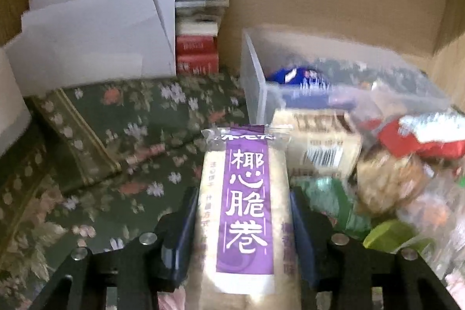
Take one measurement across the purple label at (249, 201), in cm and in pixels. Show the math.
Actual size: about 2.1 cm
Endpoints: (221, 201), (269, 202)
Size in pixels = sqrt((269 - 221)^2 + (202 - 201)^2) = 48 px
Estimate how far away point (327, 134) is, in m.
0.18
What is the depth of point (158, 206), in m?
0.16
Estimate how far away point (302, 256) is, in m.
0.08
